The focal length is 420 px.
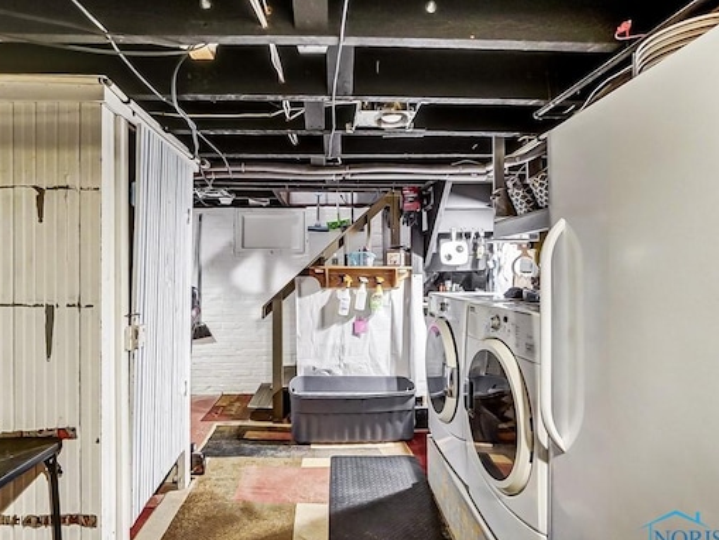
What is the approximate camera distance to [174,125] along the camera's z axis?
2.16 metres

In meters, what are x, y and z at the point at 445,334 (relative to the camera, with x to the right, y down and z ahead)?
(0.43, 0.33, 2.12)

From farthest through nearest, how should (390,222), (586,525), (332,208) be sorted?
(332,208) > (390,222) > (586,525)

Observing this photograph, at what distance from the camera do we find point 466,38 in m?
1.38

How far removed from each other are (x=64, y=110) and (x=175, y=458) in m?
1.90

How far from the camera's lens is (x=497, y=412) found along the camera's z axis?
152 centimetres

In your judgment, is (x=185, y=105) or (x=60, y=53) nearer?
(x=60, y=53)

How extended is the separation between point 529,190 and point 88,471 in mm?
2192

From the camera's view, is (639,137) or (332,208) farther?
(332,208)

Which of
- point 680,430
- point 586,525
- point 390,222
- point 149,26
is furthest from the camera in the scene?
point 390,222

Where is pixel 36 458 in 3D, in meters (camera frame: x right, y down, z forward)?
(-1.04, 0.61, 1.30)

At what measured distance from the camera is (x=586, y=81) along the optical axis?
60.9 inches

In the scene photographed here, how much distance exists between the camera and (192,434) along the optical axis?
10.9 ft

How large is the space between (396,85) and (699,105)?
1243 mm

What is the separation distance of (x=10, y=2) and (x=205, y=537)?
233 centimetres

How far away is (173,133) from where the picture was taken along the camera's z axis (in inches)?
86.7

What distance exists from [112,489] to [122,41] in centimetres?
160

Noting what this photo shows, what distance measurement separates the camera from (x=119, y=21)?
1.30m

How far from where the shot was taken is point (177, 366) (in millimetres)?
2349

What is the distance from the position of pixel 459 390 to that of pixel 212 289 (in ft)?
10.6

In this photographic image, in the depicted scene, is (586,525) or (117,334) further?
(117,334)

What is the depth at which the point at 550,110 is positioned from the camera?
2059 millimetres

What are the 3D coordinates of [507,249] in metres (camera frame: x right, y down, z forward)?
(1.31, -0.18, 3.76)
